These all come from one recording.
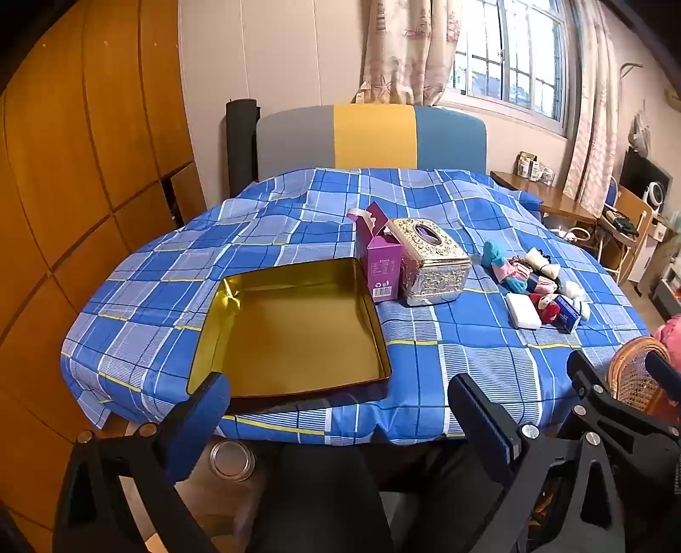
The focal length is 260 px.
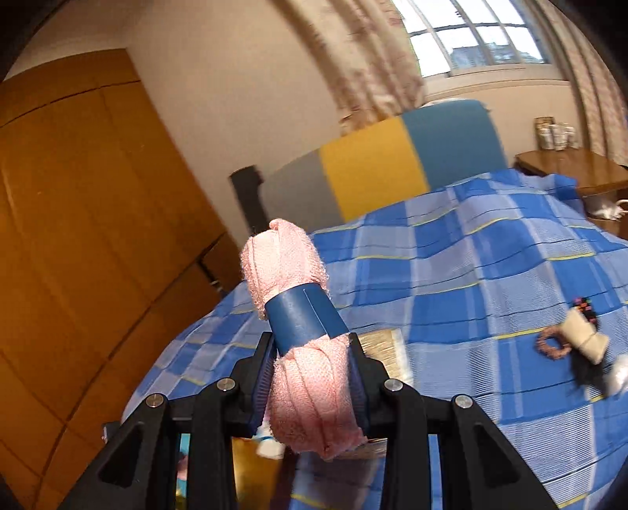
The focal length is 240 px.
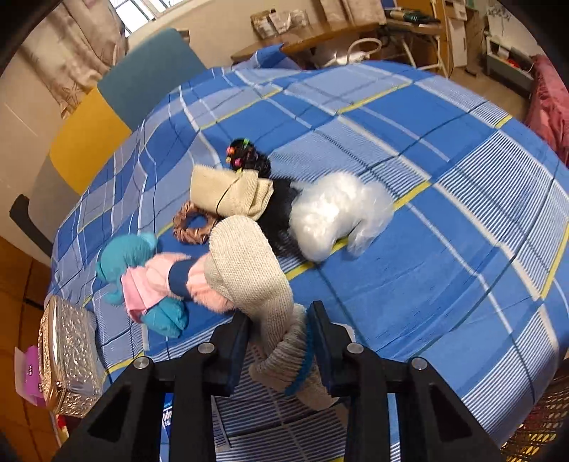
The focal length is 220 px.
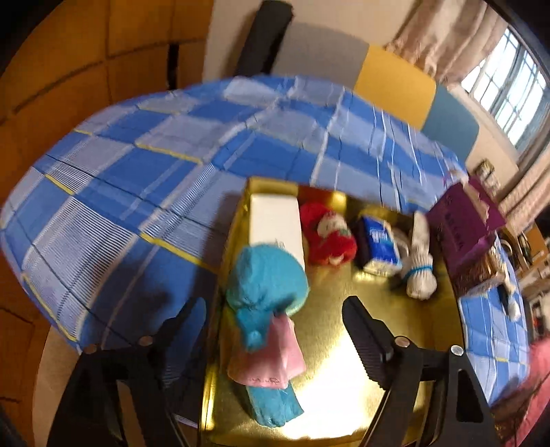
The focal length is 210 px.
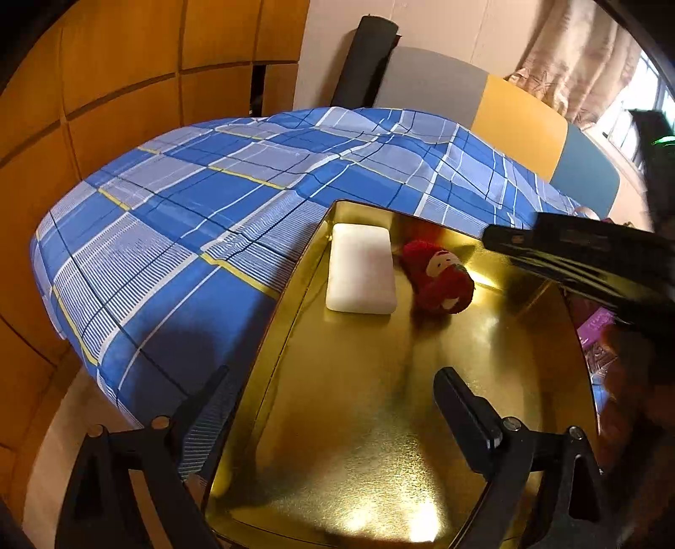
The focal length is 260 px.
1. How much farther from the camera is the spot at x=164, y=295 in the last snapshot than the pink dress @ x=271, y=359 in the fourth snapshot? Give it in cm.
6.7
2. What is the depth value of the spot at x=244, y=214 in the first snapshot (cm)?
86.4
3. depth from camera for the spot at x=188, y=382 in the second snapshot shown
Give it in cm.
64.8
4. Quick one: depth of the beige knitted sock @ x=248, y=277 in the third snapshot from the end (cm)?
10.3
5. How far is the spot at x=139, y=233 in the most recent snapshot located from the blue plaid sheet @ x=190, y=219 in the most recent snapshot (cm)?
7.1
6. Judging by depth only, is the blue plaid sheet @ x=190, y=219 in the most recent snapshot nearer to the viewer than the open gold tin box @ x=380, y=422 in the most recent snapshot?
No.
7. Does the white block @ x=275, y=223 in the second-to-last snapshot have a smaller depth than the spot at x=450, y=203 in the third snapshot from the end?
No.
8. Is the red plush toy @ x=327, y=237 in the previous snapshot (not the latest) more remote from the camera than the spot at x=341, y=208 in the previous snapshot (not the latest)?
No.
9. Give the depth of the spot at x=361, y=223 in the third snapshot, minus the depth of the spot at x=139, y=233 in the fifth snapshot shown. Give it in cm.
-9.7
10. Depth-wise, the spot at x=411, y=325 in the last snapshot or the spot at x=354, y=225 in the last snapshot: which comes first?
spot at x=411, y=325 in the last snapshot
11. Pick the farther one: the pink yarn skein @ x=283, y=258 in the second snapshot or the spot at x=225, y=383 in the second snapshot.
pink yarn skein @ x=283, y=258 in the second snapshot
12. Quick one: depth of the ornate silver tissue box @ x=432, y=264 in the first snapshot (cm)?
40.9
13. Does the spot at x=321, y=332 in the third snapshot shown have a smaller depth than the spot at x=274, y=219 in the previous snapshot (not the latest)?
Yes.
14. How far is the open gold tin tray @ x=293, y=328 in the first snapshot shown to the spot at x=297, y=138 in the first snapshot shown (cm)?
100.1
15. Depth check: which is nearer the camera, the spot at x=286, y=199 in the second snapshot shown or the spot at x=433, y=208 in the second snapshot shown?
spot at x=433, y=208 in the second snapshot shown
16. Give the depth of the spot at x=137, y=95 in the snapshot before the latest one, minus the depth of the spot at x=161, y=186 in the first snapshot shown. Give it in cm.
-42.9
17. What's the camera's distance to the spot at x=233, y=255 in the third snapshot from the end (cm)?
10.6
